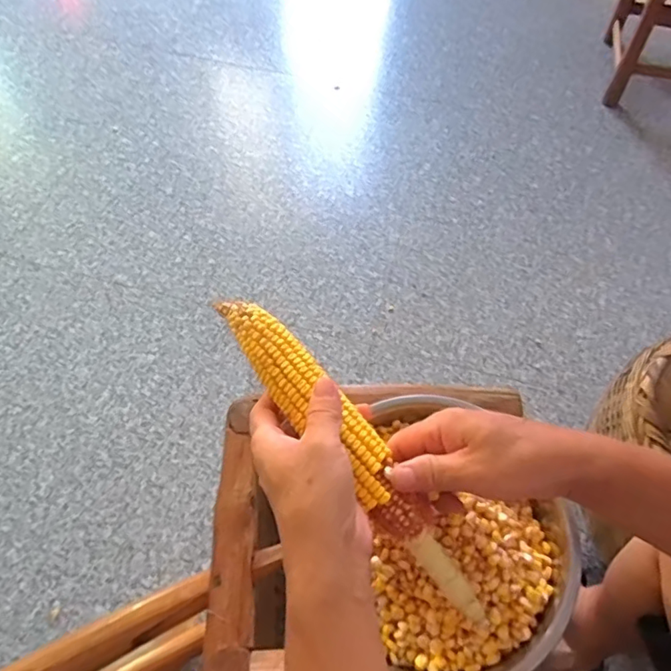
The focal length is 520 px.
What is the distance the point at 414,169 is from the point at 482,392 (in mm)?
801

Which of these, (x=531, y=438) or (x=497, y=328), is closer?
(x=531, y=438)

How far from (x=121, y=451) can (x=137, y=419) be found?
0.057 meters

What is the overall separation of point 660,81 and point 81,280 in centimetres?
141.7

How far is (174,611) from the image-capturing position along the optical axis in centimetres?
44.1

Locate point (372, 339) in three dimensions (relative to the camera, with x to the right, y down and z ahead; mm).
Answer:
(71, 7, 989)

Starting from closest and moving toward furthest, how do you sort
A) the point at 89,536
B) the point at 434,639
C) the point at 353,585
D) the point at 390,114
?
1. the point at 353,585
2. the point at 434,639
3. the point at 89,536
4. the point at 390,114

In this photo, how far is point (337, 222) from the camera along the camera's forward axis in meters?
1.130

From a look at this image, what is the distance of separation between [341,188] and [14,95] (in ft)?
2.734

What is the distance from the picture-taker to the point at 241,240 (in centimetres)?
110.0

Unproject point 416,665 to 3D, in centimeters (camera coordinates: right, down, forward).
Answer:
(6.1, 24.8, 39.5)

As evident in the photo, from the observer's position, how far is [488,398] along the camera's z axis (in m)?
0.552

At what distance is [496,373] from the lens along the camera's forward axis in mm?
964

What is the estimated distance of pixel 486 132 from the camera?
129.0 centimetres

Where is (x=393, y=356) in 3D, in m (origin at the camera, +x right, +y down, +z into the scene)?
(0.108, 0.038, 0.973)

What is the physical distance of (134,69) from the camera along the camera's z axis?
53.18 inches

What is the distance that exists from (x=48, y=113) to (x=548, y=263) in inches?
47.10

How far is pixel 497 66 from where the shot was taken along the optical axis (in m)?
1.393

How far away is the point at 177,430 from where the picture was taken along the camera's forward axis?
88.1 centimetres

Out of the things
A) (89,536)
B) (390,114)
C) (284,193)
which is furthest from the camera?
(390,114)

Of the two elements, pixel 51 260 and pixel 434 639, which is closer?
pixel 434 639

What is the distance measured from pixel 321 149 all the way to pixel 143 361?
2.144 feet

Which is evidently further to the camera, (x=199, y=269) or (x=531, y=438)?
(x=199, y=269)
